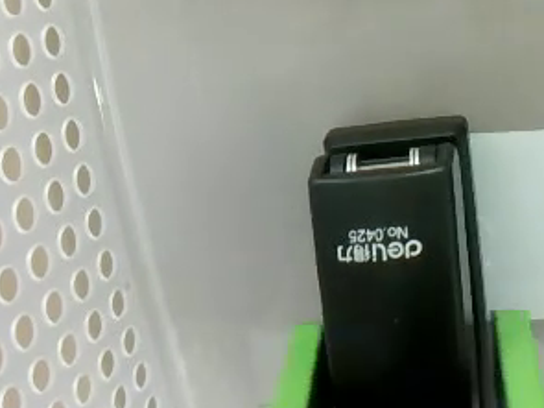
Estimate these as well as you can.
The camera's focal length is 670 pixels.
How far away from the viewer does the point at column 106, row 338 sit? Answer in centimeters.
Roughly 17.3 centimeters.
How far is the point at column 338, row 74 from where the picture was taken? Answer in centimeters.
Looks like 15.4 centimeters.
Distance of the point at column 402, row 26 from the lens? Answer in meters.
That's 0.145 meters.
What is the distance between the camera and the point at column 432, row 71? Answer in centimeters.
Roughly 14.7 centimeters from the viewpoint.
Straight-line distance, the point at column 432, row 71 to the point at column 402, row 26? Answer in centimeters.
approx 1.2 centimeters
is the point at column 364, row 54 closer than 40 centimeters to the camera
Yes.
